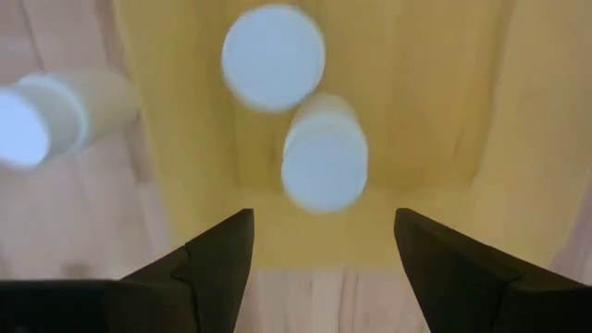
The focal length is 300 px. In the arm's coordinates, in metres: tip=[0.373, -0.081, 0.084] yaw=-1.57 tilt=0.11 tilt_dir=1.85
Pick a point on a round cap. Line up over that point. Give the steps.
Round cap: at (274, 45)
Spot straight below the gripper: (326, 193)
Offset right in the image ≈ -0.021 m
Offset up in the image ≈ 0.058 m
Image right, in the arm's axes = (cos(yaw), sin(yaw)) = (cos(-1.57), sin(-1.57)) = (0.001, -1.000)
Image up, in the arm's axes = (-sin(yaw), cos(yaw)) = (1.000, 0.001)
Move = offset right × image right + offset up × image up = -0.021 × (0.001, -1.000) + 0.058 × (1.000, 0.001) = (0.058, 0.021) m
New position = tip + move = (0.373, -0.081) + (0.058, 0.021) = (0.431, -0.060) m
Distance to move = √(0.058² + 0.021²) = 0.062 m
Lined up already (within 0.02 m)? 0.062 ≥ 0.02, so no
